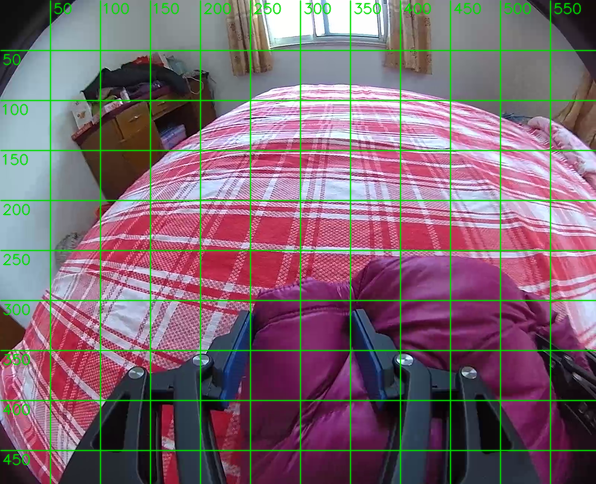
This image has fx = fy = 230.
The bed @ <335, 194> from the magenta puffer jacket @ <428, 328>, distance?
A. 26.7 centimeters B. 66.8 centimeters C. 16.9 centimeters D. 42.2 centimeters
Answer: C. 16.9 centimeters
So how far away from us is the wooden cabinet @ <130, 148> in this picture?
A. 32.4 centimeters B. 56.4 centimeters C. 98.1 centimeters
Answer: C. 98.1 centimeters
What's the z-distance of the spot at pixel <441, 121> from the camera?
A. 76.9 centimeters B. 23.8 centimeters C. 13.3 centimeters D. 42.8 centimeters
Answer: D. 42.8 centimeters
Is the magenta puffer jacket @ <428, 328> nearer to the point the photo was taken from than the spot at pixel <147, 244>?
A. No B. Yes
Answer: B. Yes
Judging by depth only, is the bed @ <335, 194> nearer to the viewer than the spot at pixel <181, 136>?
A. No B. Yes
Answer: B. Yes
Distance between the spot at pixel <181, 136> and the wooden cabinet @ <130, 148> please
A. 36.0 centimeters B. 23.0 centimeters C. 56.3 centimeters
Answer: C. 56.3 centimeters
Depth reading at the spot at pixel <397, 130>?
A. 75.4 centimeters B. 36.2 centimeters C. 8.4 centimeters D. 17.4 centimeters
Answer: B. 36.2 centimeters
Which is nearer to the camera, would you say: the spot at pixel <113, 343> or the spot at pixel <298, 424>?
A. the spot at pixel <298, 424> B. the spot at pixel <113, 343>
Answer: A. the spot at pixel <298, 424>
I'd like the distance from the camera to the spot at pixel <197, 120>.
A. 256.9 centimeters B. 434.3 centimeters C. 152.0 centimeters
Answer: C. 152.0 centimeters
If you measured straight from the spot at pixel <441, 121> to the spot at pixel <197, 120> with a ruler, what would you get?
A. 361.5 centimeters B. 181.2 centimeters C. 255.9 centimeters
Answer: B. 181.2 centimeters
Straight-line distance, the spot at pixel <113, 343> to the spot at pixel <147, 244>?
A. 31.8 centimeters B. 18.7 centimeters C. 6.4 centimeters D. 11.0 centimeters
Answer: D. 11.0 centimeters
